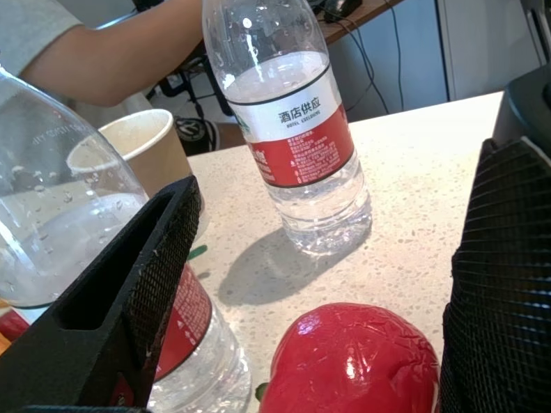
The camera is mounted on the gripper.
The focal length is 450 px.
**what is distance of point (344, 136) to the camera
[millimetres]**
272

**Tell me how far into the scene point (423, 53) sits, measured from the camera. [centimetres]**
150.8

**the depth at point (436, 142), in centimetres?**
37.4

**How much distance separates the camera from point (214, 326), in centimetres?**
21.9

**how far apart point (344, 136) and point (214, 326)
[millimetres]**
133

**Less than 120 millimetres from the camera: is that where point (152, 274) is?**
yes

